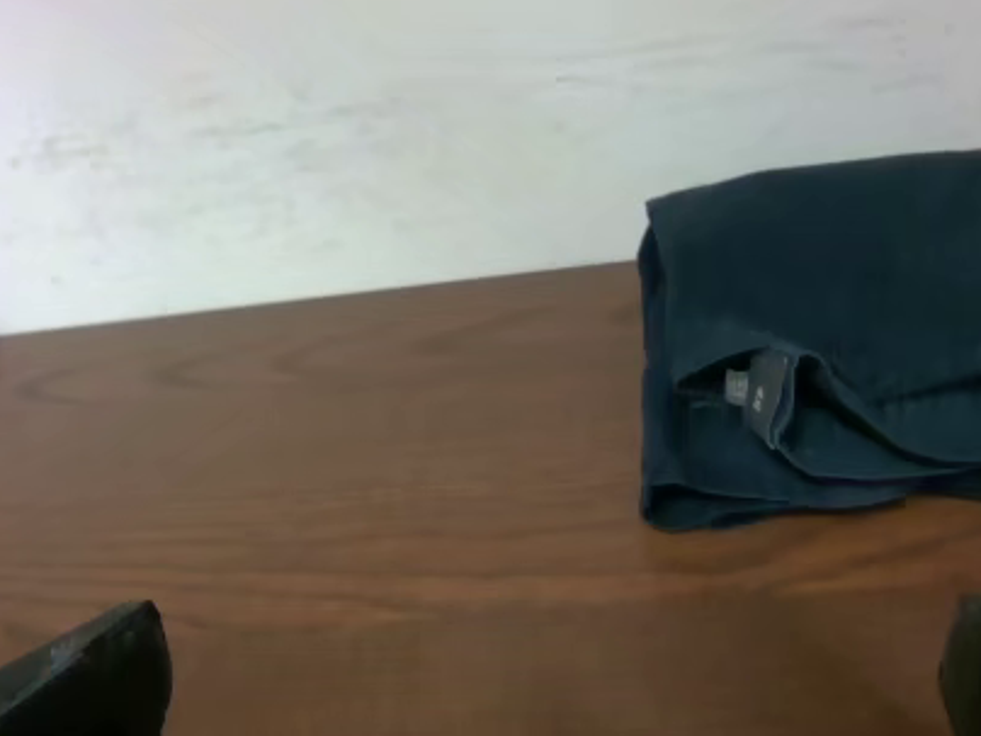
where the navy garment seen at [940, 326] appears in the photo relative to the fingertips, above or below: above
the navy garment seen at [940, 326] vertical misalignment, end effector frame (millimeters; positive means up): -58
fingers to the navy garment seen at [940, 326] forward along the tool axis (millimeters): 266
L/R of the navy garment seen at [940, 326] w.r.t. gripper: right
